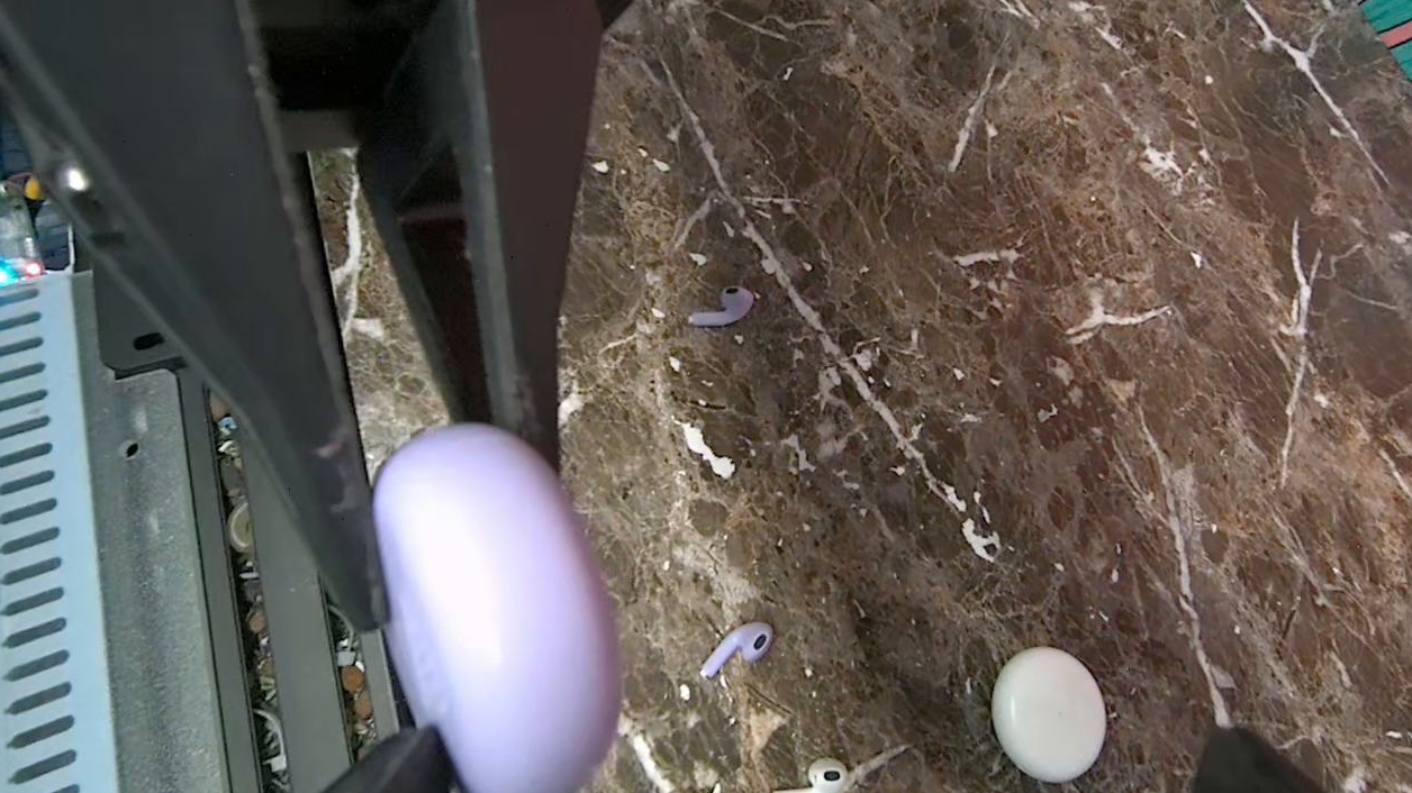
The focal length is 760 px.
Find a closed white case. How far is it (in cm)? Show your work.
Position in the image: (1050, 711)
Edge pixels: (997, 740), (1100, 689)
Span in the image = sqrt((1100 - 997)**2 + (740 - 689)**2) = 115 px
Actual span ~ 5.1 cm
Distance from the camera = focal length * actual span / span in the image = 760 * 5.1 / 115 = 33.7 cm
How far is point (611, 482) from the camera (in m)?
0.340
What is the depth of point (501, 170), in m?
0.105
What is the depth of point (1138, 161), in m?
0.473
